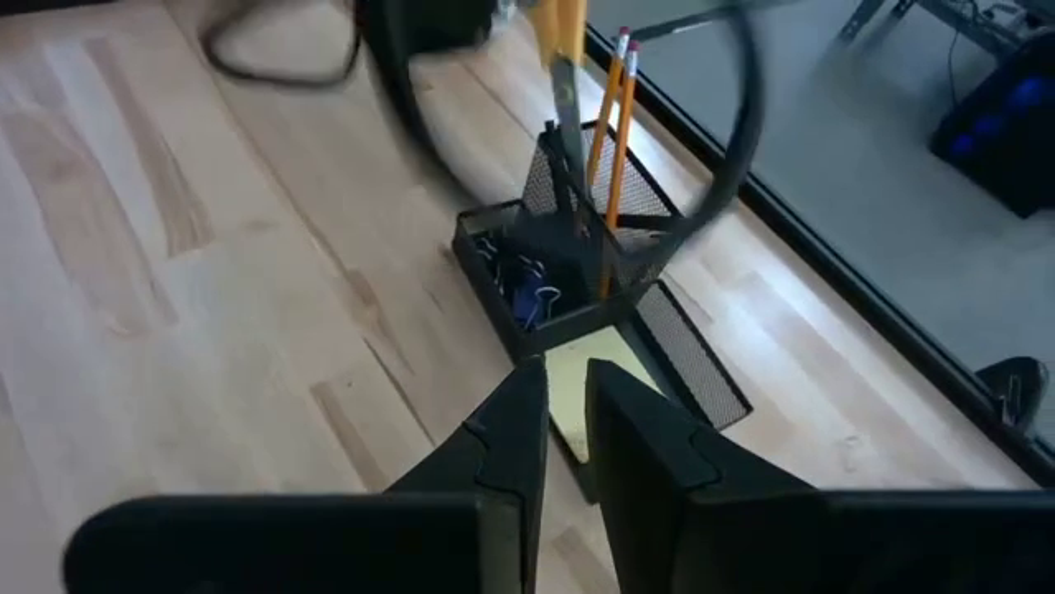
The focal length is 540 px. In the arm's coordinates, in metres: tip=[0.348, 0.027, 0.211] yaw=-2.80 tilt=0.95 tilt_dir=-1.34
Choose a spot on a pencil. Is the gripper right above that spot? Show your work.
Pencil: pixel (614, 75)
Going straight down, the gripper lands at: (480, 549)
Error right in the picture ≈ 0.046 m
Error up in the picture ≈ 0.208 m
Picture right, in the arm's axes = (cos(yaw), sin(yaw)) = (cos(-2.80), sin(-2.80)) = (-0.942, -0.335)
Picture up, in the arm's axes = (-sin(yaw), cos(yaw)) = (0.335, -0.942)
Move = error right * picture right + error up * picture up = 0.046 * (-0.942, -0.335) + 0.208 * (0.335, -0.942) = (0.026, -0.211) m
Target = tip + move = (0.348, 0.027) + (0.026, -0.211) = (0.374, -0.184) m
Distance to move = sqrt(0.026^2 + (-0.211)^2) = 0.213 m
Lined up (within 0.02 m)? 0.213 >= 0.02, so no
